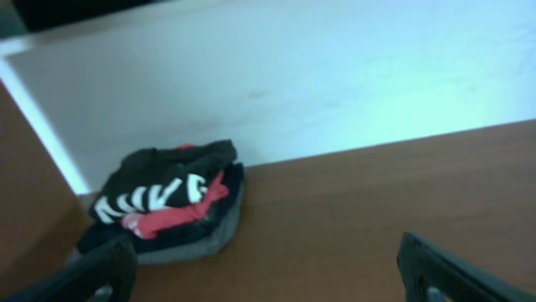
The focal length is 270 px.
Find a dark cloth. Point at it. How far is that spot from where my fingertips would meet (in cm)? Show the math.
Where the fingertips would meet: at (266, 248), depth ≈ 9.5 cm
Dark cloth: at (162, 179), depth ≈ 46.3 cm
Forward = object depth - fingertip depth = 46.3 - 9.5 = 36.8 cm
Right of the fingertips ≈ -18.0 cm
Down from the fingertips ≈ 1.3 cm
Straight-line distance = √(forward² + right² + down²) = √(36.8² + (-18.0)² + 1.3²) = 41.0 cm
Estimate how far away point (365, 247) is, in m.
0.394
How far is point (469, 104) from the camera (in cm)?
58.9
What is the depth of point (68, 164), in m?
0.684
